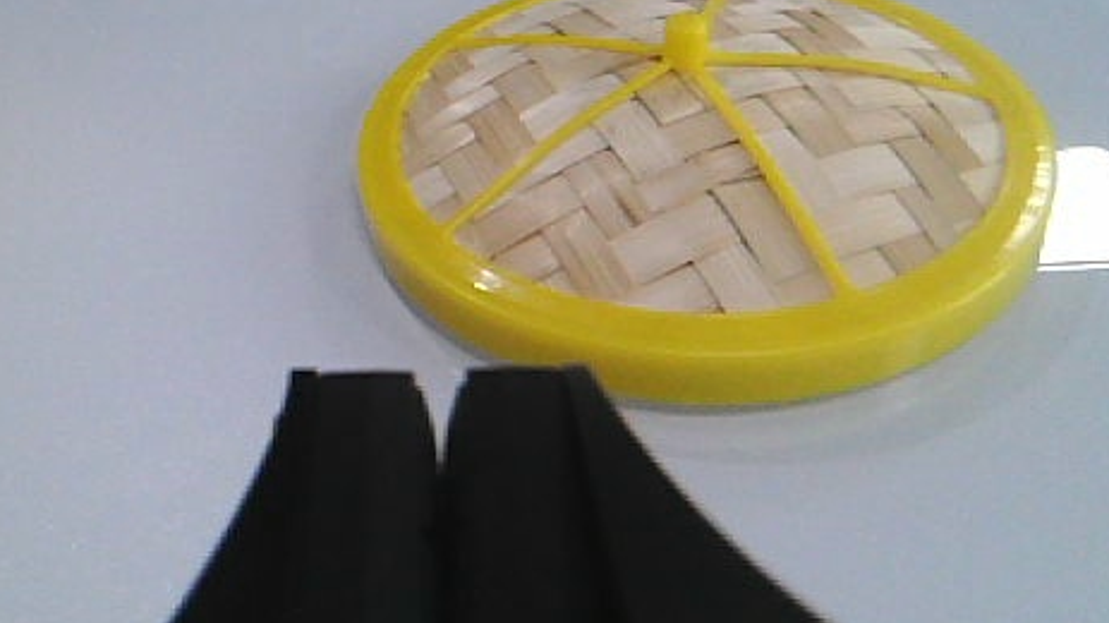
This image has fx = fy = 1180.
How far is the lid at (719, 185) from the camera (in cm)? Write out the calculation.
Actual size ≈ 20.5 cm
Edge pixels: (362, 185), (1050, 185)
Apparent size = 1050 - 362 = 688 px
Depth = focal length · actual size / apparent size = 1180 · 20.5 / 688 = 35.2 cm
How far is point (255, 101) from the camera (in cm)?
47.0
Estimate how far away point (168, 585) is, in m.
0.285
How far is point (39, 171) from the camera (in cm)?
44.1
